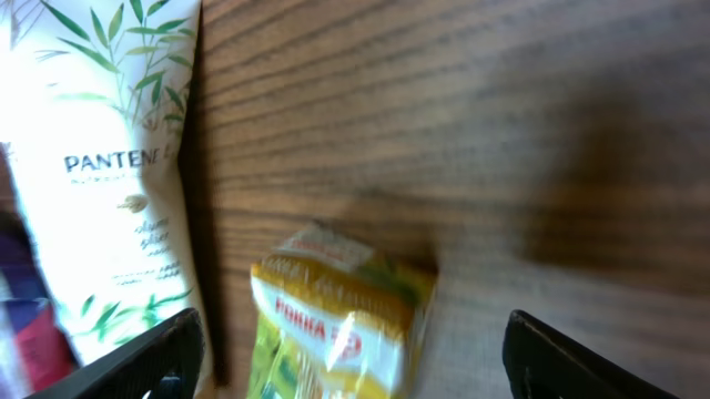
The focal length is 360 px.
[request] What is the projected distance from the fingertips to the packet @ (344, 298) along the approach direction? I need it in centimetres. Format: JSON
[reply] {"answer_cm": 1.2}
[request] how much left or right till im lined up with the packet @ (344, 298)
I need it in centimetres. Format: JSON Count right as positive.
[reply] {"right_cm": -0.2}
